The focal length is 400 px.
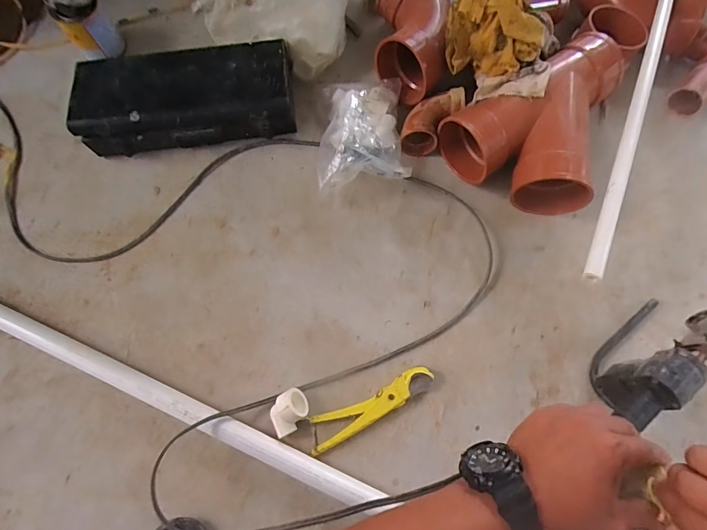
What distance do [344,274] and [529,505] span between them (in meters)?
0.418

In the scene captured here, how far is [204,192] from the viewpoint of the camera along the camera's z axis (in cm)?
72.0

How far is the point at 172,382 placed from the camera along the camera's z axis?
611mm

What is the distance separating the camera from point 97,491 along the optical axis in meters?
0.573

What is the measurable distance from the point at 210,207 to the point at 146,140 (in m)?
0.167

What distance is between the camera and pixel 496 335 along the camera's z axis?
0.623 meters

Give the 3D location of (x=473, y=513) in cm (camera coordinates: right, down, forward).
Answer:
(8.9, 18.5, 29.9)

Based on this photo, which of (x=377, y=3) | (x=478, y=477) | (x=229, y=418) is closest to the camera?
(x=478, y=477)

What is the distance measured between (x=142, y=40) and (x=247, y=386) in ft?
2.421

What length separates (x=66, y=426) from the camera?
0.589 meters

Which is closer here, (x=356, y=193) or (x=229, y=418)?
(x=229, y=418)

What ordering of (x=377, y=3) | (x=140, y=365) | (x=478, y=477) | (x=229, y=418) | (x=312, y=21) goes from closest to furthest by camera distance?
1. (x=478, y=477)
2. (x=229, y=418)
3. (x=140, y=365)
4. (x=312, y=21)
5. (x=377, y=3)

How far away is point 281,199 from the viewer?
0.712 metres

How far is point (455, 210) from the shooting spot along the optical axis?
0.691 m

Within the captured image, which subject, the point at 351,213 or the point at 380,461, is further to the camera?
the point at 351,213

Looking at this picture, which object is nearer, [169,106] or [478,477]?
[478,477]

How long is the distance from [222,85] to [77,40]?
13.36 inches

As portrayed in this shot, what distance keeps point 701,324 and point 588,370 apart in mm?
152

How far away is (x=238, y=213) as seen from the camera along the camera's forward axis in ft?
2.306

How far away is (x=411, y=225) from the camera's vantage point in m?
0.688

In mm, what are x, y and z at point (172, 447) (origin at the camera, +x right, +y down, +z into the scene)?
(-252, 254, 560)

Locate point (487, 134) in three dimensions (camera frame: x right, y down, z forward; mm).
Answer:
(208, -203, 626)

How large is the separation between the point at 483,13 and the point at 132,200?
661mm
